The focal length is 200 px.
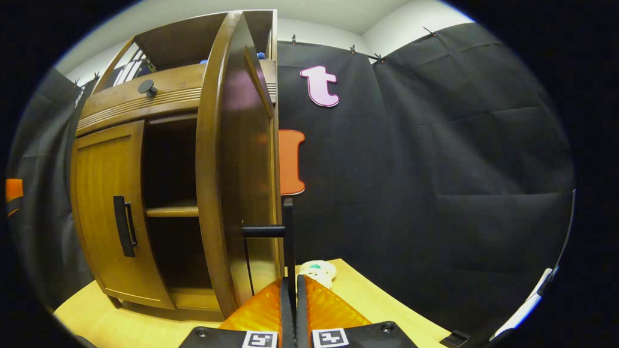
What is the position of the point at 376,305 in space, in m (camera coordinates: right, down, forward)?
(0.215, 0.420, 0.414)

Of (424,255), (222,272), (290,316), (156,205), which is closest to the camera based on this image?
(290,316)

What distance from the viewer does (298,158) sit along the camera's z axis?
0.832 meters

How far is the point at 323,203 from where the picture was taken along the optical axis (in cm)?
85.6

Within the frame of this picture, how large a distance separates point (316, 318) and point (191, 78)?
49.7 centimetres

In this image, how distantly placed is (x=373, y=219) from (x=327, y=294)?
2.935 feet

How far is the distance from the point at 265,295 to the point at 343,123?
0.920 meters

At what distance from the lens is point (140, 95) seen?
0.921ft

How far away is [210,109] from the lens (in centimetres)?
10.4

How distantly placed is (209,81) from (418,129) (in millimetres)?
1026

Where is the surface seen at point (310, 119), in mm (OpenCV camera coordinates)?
(11, -290, 863)

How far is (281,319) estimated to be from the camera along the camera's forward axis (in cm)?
6.7

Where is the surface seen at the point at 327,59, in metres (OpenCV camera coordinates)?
(0.129, -0.774, 0.947)

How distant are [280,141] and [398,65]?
3.163 ft

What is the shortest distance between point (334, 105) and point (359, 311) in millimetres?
960

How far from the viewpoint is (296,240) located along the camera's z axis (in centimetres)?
80.9

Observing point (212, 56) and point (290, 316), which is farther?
point (212, 56)

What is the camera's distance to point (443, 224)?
73.8 cm

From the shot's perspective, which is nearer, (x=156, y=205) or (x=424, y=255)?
(x=156, y=205)

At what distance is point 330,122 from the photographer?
2.929ft

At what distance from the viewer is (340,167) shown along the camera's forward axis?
2.921 ft

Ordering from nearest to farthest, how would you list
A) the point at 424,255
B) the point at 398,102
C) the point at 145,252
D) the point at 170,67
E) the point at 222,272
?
the point at 222,272 → the point at 145,252 → the point at 170,67 → the point at 424,255 → the point at 398,102

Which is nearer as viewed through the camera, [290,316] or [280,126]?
[290,316]
